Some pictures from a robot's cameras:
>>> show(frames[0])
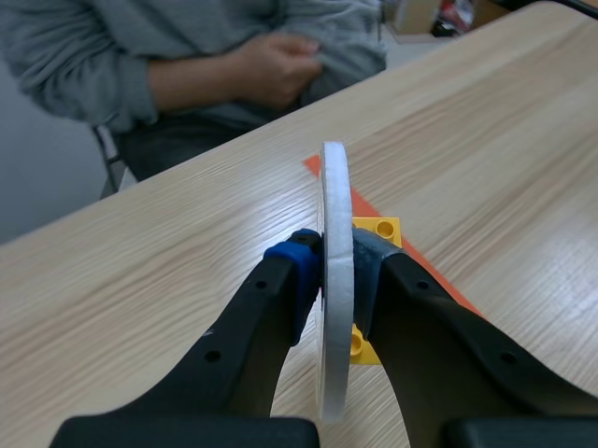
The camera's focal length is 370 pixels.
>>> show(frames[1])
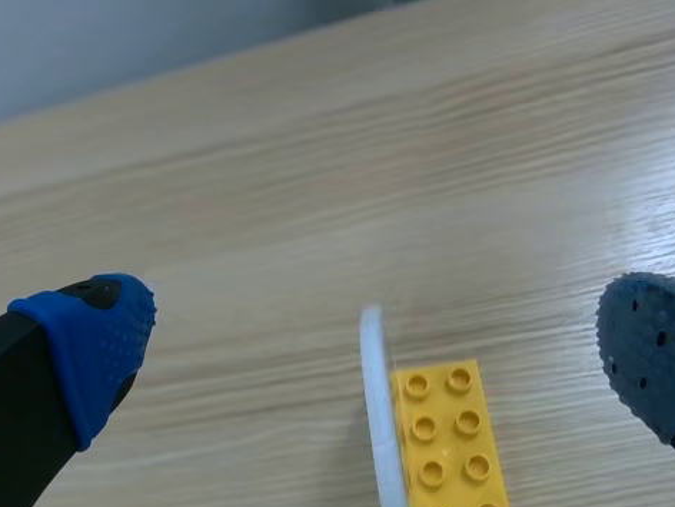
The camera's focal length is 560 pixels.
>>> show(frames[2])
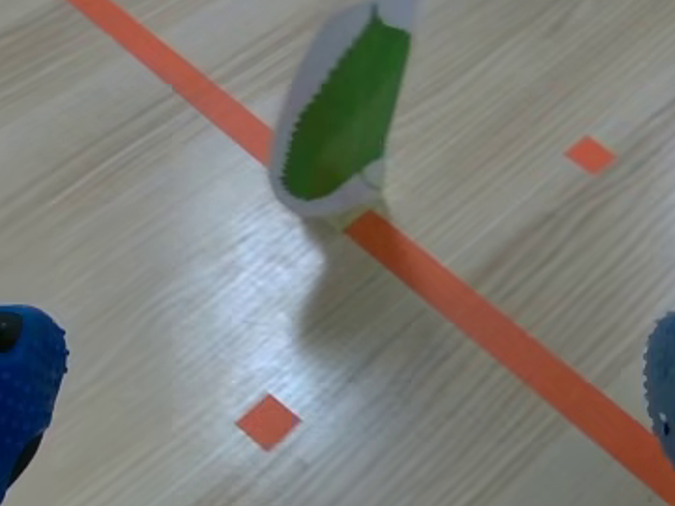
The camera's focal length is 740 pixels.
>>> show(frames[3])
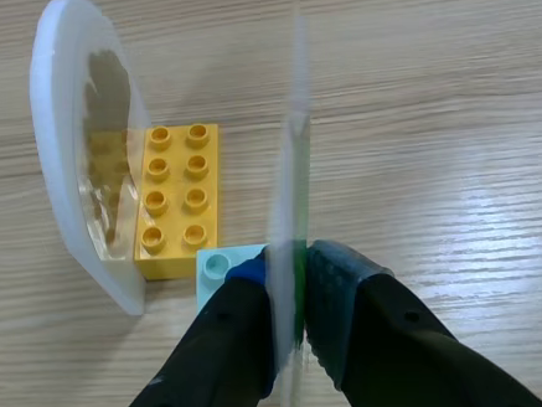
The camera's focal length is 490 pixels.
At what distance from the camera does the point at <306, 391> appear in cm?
17.0
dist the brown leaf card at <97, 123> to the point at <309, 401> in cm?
11.7
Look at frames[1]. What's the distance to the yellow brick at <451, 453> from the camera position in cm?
20.1
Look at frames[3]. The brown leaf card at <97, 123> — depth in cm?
15.0
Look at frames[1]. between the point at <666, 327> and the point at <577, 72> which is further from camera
point at <577, 72>
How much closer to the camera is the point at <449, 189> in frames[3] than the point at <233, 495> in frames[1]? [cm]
3.5
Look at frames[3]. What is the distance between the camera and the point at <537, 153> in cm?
21.1
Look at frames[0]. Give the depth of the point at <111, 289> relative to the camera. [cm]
27.5
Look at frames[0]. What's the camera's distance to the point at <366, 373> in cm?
25.1
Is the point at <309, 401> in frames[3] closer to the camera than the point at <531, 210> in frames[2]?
yes
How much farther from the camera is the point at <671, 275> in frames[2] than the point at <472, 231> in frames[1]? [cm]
7.4
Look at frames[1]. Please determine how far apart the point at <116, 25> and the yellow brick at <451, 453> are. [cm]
46.6
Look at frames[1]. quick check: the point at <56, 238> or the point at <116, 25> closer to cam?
point at <56, 238>
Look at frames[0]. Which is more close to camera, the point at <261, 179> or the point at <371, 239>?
point at <371, 239>
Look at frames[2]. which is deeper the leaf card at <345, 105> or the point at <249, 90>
point at <249, 90>
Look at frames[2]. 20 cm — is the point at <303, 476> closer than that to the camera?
no
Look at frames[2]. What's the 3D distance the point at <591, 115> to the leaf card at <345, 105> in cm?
17.7
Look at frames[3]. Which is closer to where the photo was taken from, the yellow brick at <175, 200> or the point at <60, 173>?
point at <60, 173>
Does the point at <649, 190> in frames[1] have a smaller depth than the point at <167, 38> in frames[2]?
yes
